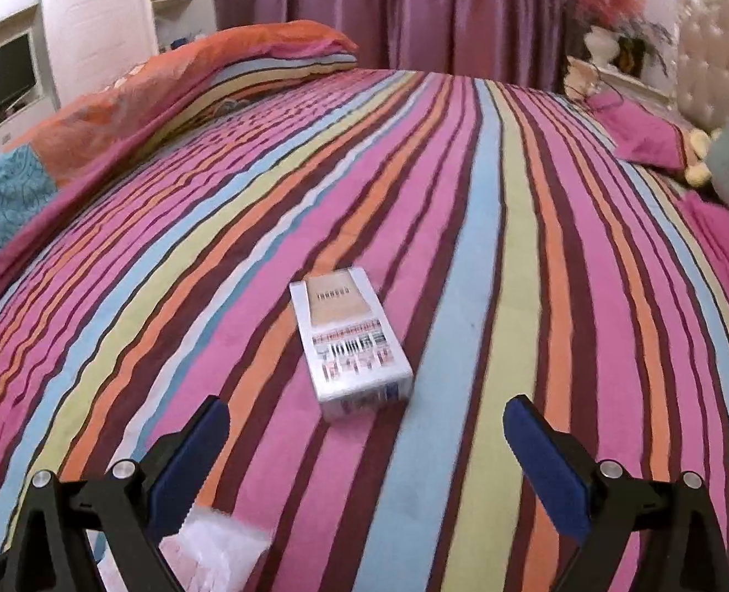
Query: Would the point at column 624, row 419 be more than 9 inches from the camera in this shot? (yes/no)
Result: No
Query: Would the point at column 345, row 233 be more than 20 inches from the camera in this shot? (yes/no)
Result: No
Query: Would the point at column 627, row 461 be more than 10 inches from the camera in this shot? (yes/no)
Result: No
